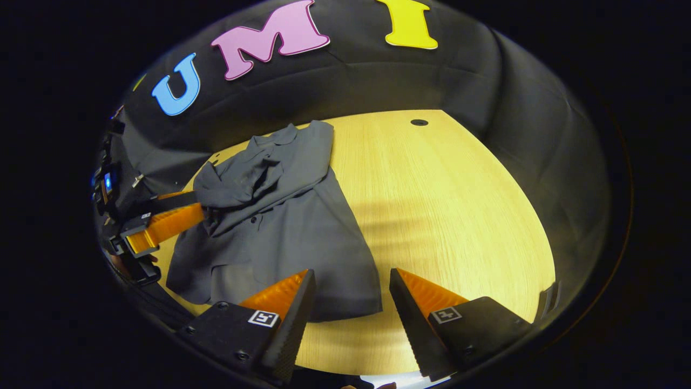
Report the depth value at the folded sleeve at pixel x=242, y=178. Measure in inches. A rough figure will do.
approx. 11 in

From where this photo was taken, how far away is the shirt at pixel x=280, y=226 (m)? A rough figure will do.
approx. 0.25 m

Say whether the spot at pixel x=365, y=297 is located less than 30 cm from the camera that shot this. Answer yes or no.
yes

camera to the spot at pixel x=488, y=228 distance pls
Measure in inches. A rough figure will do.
approx. 7 in

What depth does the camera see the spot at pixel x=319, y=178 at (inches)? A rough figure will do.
approx. 12 in

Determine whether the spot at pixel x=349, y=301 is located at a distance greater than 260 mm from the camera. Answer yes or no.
no

